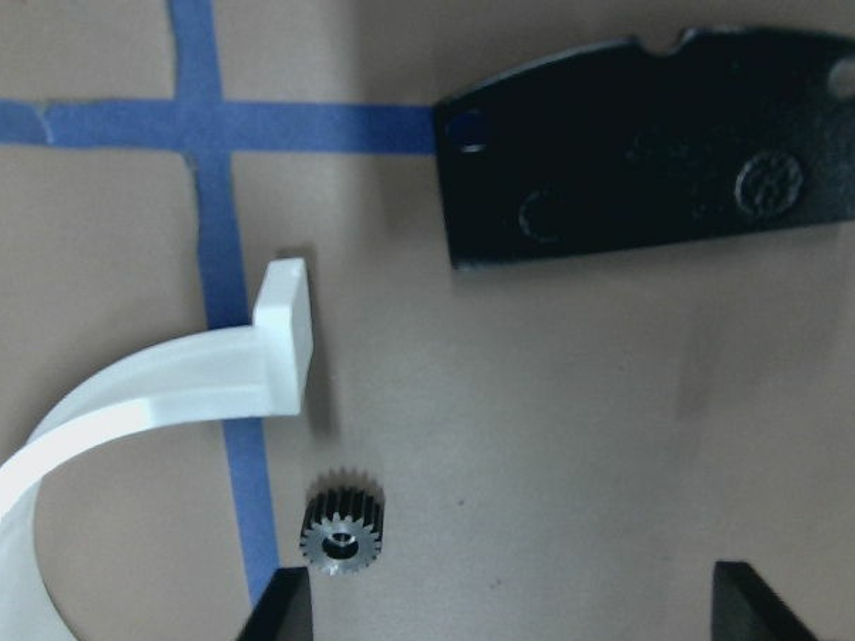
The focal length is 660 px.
What distance lies between the small toothed gear located at (341, 524) and the tips of the gripper? Report lengths in inches. Answer in a sentence.
Answer:
The separation between the fingertips and the small toothed gear located at (341, 524) measures 1.7 inches.
What distance separates the white curved strip located at (142, 399) from the camera? Report lengths in inches. Answer in a sentence.
Answer:
Measured from the camera, the white curved strip located at (142, 399) is 5.3 inches away.
how much do i slide the jaws over and up or down so they're lined up on the white curved strip located at (142, 399)
Report lengths in inches. Answer in a sentence.
Answer:
The alignment correction needed for the white curved strip located at (142, 399) in the gripper's frame is 3.0 inches to the left and 1.9 inches up.
